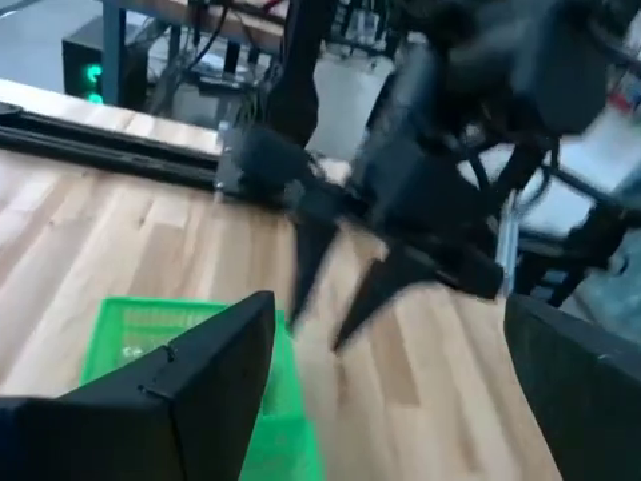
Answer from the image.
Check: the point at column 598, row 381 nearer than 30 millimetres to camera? No.
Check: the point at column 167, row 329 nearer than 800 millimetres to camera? Yes.
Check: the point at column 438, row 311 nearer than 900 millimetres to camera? Yes.
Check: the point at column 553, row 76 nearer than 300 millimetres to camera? Yes.
